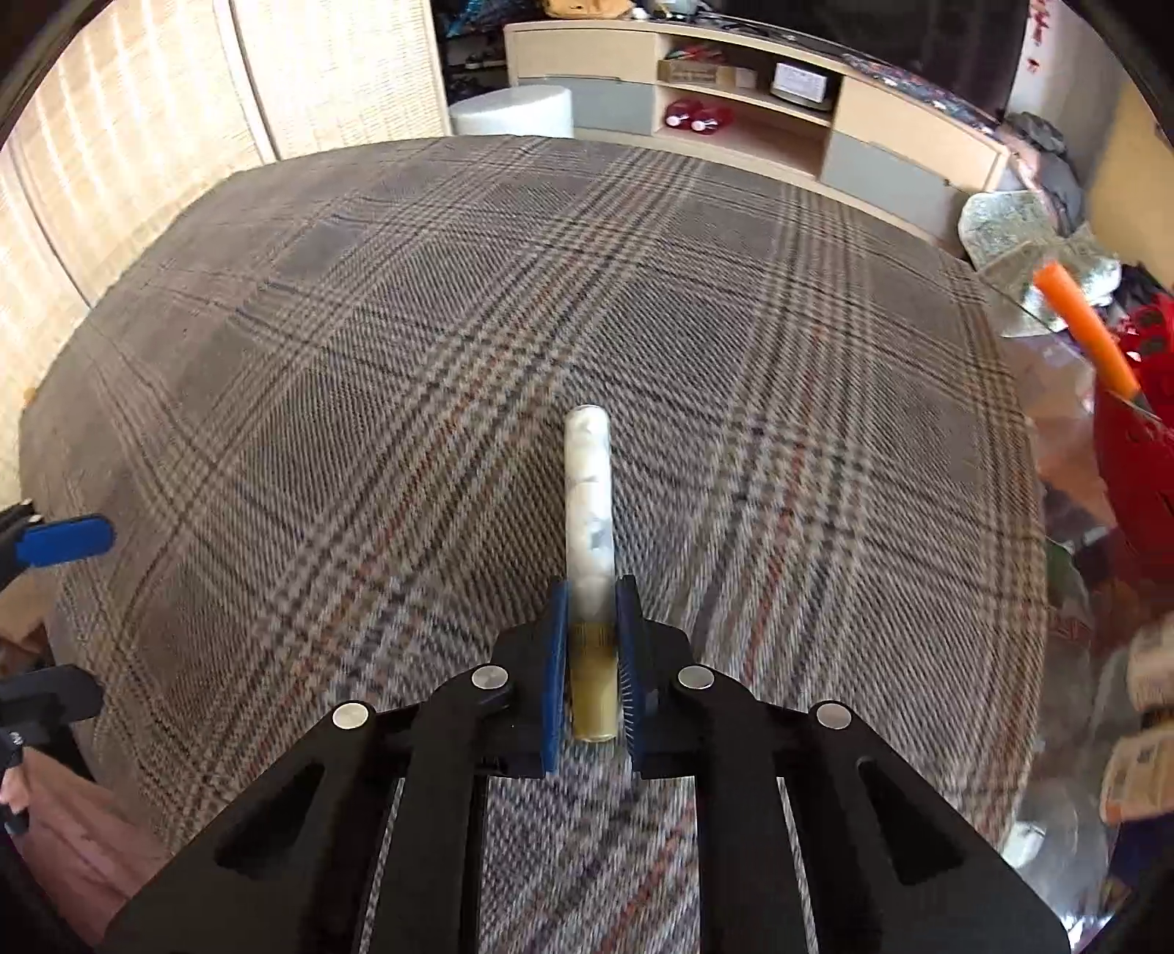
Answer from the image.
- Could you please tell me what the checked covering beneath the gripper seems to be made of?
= Woven fabric
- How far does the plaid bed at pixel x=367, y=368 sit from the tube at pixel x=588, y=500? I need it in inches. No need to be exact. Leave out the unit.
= 5
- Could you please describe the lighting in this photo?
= The scene is lit fairly brightly, with light coming through the woven screens or blinds at the upper left.
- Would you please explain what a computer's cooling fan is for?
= It moves air over the components to carry heat away so that they don't overheat.
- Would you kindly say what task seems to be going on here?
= Picking up or placing a slim tube-like object
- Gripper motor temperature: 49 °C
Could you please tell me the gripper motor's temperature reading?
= 49 °C
